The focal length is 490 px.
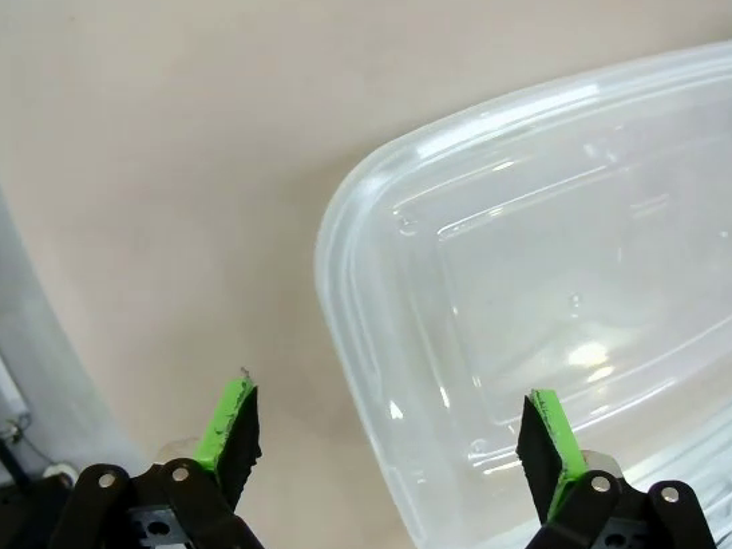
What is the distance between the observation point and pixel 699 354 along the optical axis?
251 millimetres

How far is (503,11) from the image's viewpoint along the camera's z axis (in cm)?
20.0

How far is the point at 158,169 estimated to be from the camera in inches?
8.27

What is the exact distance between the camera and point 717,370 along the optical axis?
0.255m

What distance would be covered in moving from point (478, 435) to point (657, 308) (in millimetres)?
125

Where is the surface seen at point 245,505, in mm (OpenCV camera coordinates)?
(-71, 136, 258)

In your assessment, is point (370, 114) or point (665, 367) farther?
point (665, 367)

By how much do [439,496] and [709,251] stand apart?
21.6 cm

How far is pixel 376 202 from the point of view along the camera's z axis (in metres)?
0.220

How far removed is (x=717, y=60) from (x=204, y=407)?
349mm

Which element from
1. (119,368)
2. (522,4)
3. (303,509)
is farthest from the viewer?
(303,509)

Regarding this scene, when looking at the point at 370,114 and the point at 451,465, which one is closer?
the point at 370,114

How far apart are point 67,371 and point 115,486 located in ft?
4.088

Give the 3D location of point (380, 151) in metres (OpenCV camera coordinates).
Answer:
(0.007, -0.055, 0.214)

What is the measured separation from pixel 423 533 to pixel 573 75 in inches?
10.70

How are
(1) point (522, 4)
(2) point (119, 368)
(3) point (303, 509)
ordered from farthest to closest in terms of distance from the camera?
1. (3) point (303, 509)
2. (2) point (119, 368)
3. (1) point (522, 4)

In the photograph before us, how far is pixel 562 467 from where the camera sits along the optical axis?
98mm

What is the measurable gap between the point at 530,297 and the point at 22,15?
0.308 metres

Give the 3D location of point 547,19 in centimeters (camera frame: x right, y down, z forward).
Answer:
(8.8, -12.4, 20.2)

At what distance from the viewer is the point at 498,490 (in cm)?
26.4

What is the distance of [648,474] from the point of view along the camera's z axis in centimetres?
27.1

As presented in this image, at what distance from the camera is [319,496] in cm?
25.7

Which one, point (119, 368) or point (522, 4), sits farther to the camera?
point (119, 368)
